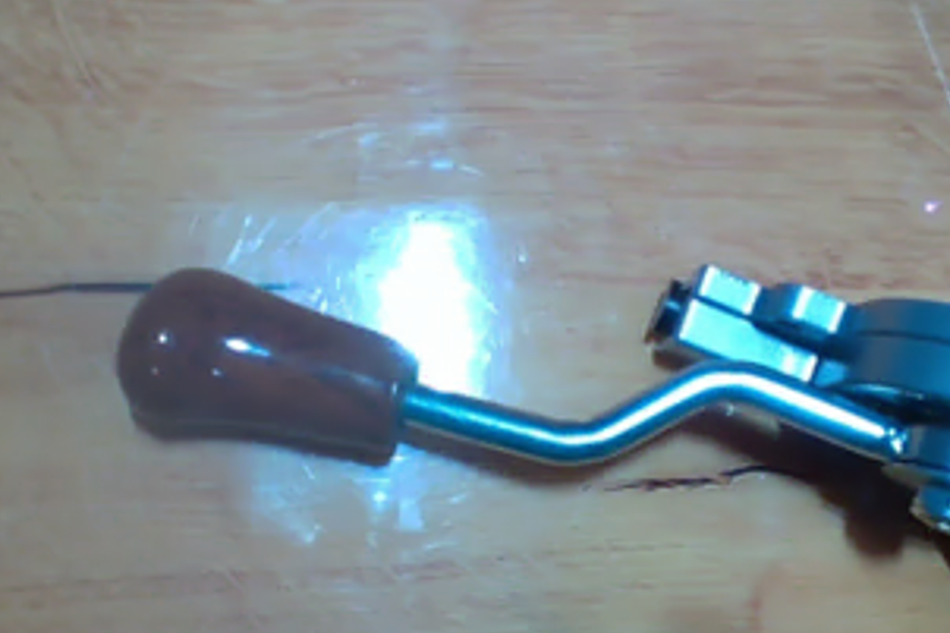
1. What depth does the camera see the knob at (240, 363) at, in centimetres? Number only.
35.7
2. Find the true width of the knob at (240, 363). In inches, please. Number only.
1.4
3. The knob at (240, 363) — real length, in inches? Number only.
2.8
